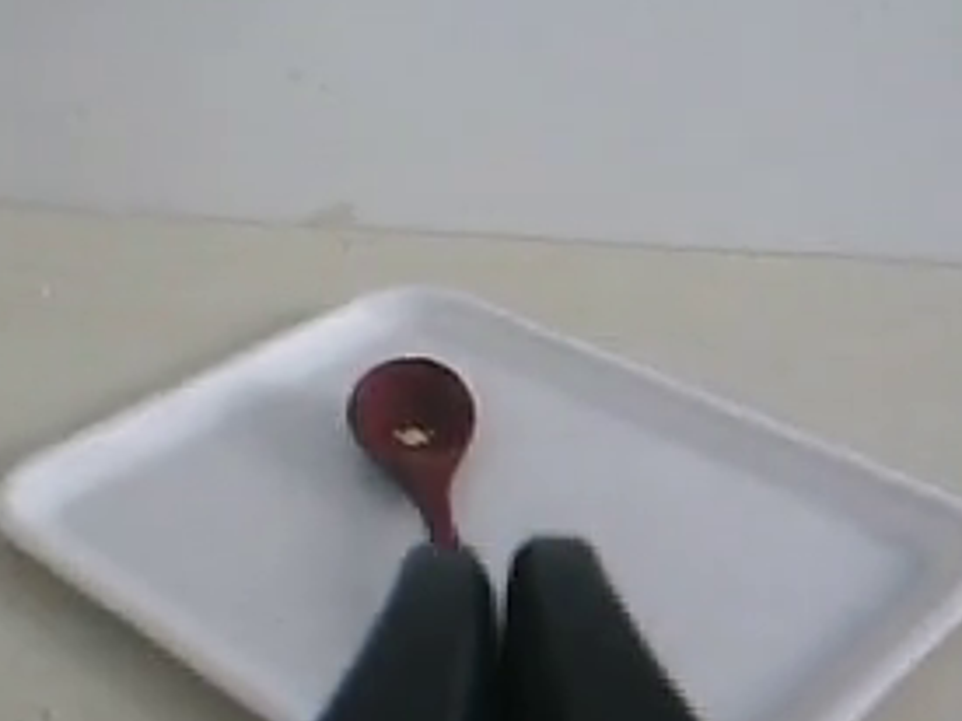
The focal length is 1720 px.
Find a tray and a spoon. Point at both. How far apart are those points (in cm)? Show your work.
Tray: pixel (785, 572), depth: about 50.1 cm
Spoon: pixel (414, 414), depth: about 56.8 cm
Difference in the image plane: about 11.7 cm
Depth difference = 56.8 - 50.1 = 6.7 cm
Total distance = sqrt(difference in the image plane^2 + depth difference^2) = sqrt(11.7^2 + 6.7^2) = 13.5 cm
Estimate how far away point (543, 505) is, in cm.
53.4
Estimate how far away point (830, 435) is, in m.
0.569
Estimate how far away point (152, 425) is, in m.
0.572
